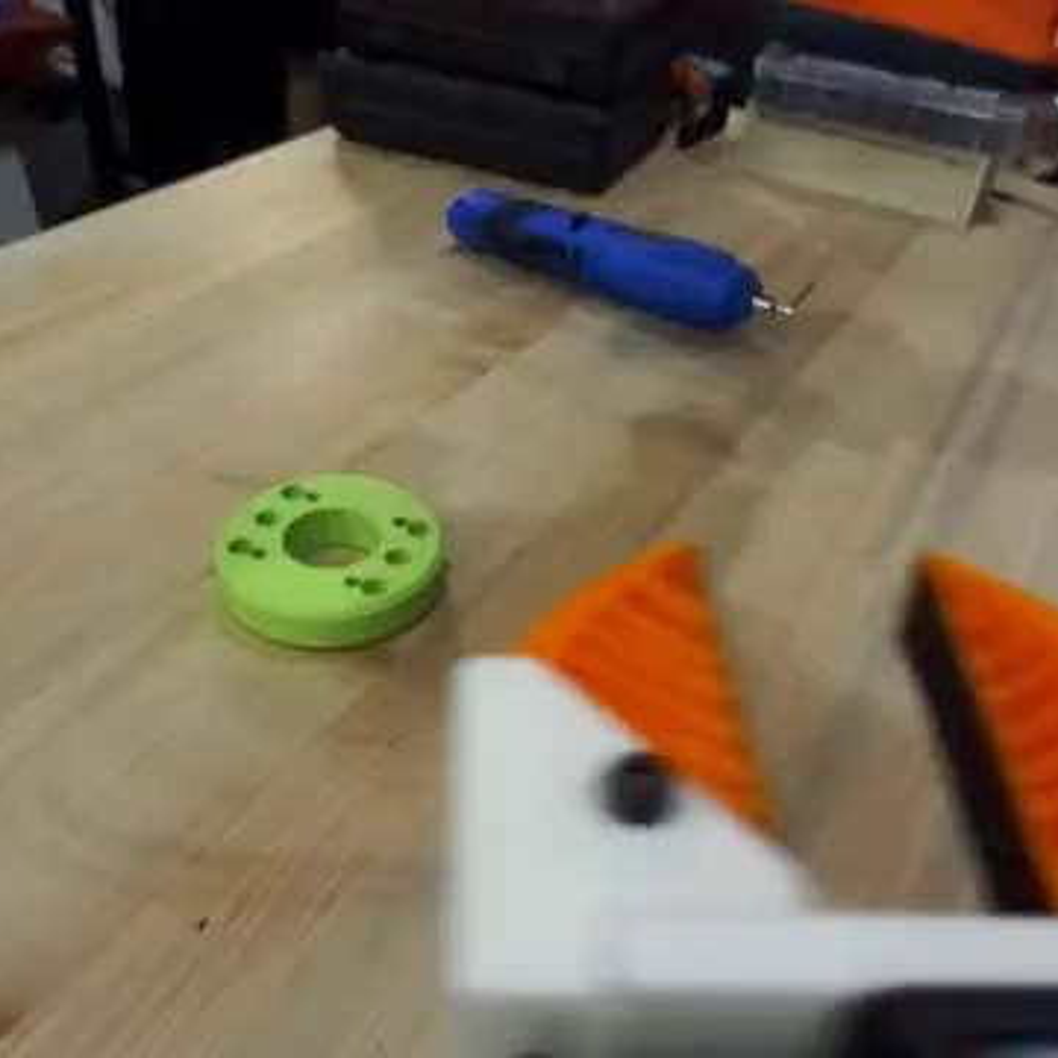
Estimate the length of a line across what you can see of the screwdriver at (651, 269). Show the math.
Real size ~ 22.2 cm
Endpoints: (451, 202), (786, 314)
Size in the image = sqrt((786 - 451)**2 + (314 - 202)**2) = 353 px
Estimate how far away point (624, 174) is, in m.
0.826
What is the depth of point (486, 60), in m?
0.770
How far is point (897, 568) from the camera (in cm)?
46.5
